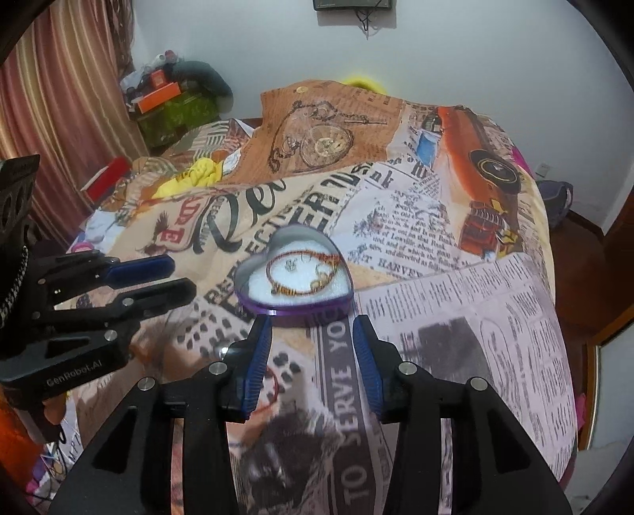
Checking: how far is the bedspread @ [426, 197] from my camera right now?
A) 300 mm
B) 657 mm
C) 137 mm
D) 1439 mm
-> A) 300 mm
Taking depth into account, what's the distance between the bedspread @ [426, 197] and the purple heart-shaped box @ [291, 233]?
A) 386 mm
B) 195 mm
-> B) 195 mm
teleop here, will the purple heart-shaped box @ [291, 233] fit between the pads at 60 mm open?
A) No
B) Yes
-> A) No
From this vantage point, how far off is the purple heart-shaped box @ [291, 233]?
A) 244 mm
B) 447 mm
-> A) 244 mm
